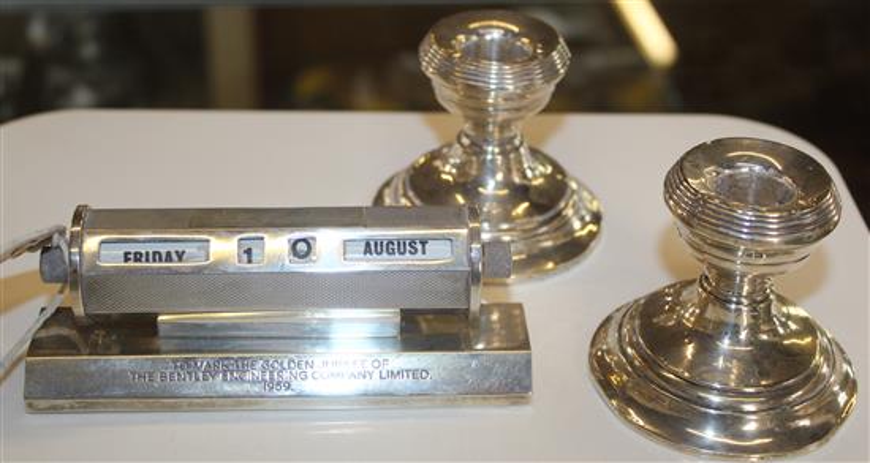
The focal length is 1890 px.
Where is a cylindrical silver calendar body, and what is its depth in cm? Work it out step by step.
Location: (277, 259)
Edges: (68, 259), (508, 259)
Span in the image = 508 − 68 = 440 px
True span ≈ 12.8 cm
Depth = focal length × true span / span in the image = 1890 × 12.8 / 440 = 55.0 cm
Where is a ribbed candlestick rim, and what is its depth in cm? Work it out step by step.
Location: (495, 68)
Edges: (419, 49), (570, 56)
Span in the image = √((570 − 419)² + (56 − 49)²) = 151 px
True span ≈ 4.9 cm
Depth = focal length × true span / span in the image = 1890 × 4.9 / 151 = 61.3 cm
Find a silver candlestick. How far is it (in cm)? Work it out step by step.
Location: (733, 315)
Edges: (711, 451), (761, 141)
Span in the image = √((761 − 711)² + (451 − 141)²) = 314 px
True span ≈ 9.3 cm
Depth = focal length × true span / span in the image = 1890 × 9.3 / 314 = 56.0 cm
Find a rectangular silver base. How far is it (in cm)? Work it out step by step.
Location: (280, 365)
Edges: (29, 375), (527, 361)
Span in the image = √((527 − 29)² + (375 − 361)²) = 498 px
True span ≈ 14.7 cm
Depth = focal length × true span / span in the image = 1890 × 14.7 / 498 = 55.8 cm
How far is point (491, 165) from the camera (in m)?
0.630
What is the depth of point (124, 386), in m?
0.553
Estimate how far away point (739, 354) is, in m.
0.560
